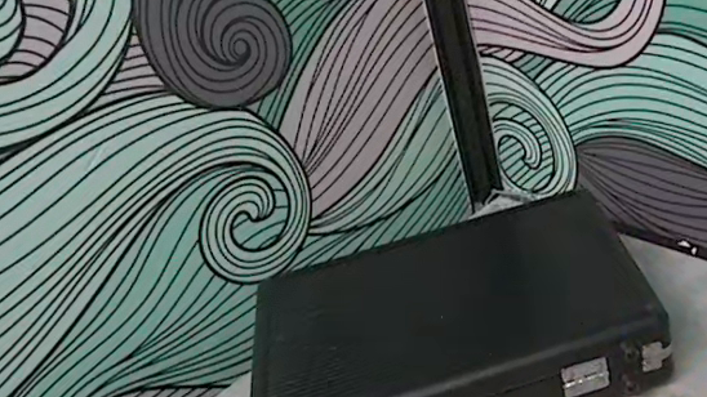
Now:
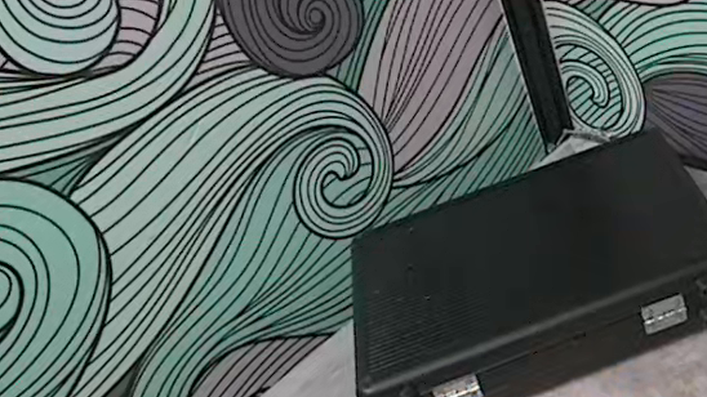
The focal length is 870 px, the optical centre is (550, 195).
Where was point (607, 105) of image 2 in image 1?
[538, 166]
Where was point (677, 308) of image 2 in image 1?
[599, 372]
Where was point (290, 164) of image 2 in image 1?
[199, 200]
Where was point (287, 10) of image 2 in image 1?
[209, 38]
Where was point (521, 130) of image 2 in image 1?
[449, 186]
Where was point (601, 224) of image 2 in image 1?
[526, 282]
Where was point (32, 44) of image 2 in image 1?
out of view
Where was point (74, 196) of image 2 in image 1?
out of view
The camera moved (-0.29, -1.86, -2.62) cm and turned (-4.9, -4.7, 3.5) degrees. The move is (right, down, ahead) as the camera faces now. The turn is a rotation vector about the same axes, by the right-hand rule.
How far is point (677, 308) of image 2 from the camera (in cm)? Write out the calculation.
In image 1: (599, 372)
Lens distortion: small, but non-square pixels can throw off triangulation
Estimated depth ≈ 66.4 cm
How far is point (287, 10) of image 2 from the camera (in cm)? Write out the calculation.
In image 1: (209, 38)
Lens distortion: small, but non-square pixels can throw off triangulation
Estimated depth ≈ 76.8 cm
